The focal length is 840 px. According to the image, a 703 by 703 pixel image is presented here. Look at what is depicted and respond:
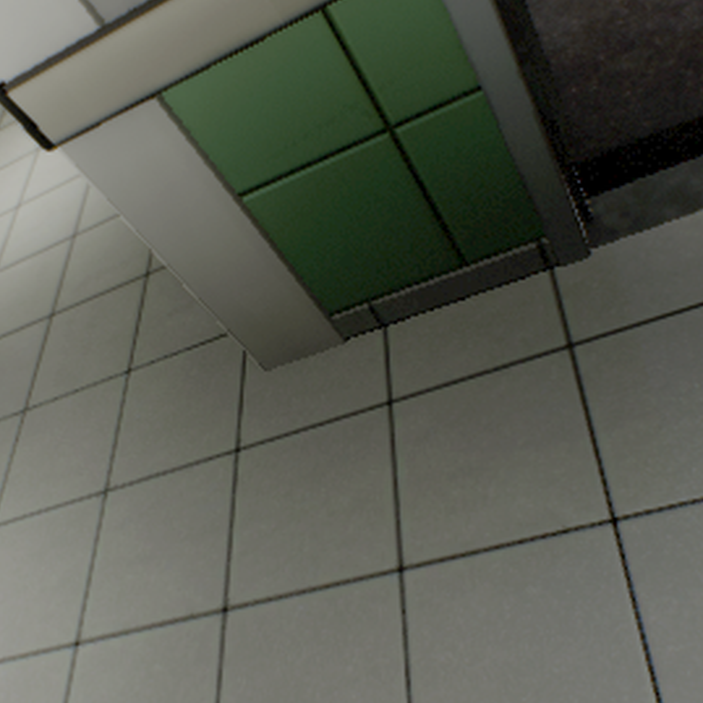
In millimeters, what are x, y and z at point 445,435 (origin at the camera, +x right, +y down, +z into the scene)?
(236, 218, 2169)

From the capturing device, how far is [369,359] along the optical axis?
246cm

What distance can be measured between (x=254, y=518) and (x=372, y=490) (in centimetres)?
36

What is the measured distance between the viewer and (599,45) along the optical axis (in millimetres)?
2825

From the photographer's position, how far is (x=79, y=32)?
1.77 m

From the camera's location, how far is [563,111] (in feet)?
8.69

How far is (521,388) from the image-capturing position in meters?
2.15

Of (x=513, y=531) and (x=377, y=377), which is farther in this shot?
(x=377, y=377)

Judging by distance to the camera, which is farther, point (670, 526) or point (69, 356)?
point (69, 356)

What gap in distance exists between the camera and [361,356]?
2.48 m

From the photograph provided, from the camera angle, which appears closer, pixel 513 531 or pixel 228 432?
pixel 513 531

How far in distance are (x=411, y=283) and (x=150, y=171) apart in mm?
795

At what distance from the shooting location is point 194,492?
2459 millimetres

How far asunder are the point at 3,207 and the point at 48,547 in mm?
2396

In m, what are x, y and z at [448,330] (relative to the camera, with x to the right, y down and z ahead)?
(0.27, -0.06, 2.38)

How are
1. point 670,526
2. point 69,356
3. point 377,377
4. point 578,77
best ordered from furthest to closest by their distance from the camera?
point 69,356 > point 578,77 > point 377,377 > point 670,526

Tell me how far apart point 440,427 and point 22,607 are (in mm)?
1412

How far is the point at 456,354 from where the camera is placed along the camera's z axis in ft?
7.60

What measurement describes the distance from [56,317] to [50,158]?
1.41m

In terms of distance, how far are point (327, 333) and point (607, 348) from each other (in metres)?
0.81

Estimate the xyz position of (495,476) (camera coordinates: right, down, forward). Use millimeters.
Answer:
(339, 304, 2029)

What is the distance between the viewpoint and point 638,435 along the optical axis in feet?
6.32

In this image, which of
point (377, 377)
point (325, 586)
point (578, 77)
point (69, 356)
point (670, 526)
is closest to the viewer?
point (670, 526)
